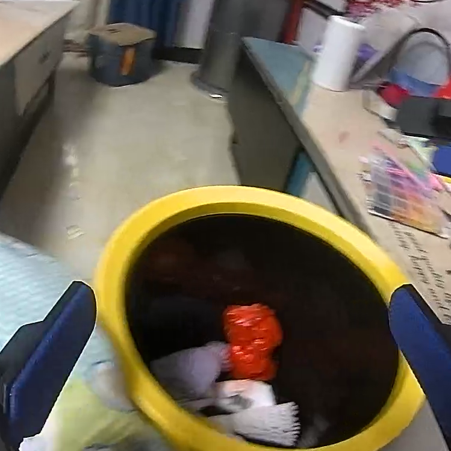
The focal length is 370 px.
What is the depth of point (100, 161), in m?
1.171
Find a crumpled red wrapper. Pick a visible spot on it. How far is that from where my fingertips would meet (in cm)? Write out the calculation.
Where the fingertips would meet: pixel (242, 283), depth: about 13.1 cm
Crumpled red wrapper: pixel (252, 336), depth: about 39.3 cm
Forward = object depth - fingertip depth = 39.3 - 13.1 = 26.2 cm
Right of the fingertips: about 1.0 cm
Down from the fingertips: about 13.3 cm
Total distance = sqrt(forward^2 + right^2 + down^2) = sqrt(26.2^2 + 1.0^2 + 13.3^2) = 29.4 cm
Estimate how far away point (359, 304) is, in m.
0.336
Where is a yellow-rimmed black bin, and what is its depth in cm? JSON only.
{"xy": [185, 207], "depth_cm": 32.3}
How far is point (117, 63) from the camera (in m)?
1.557
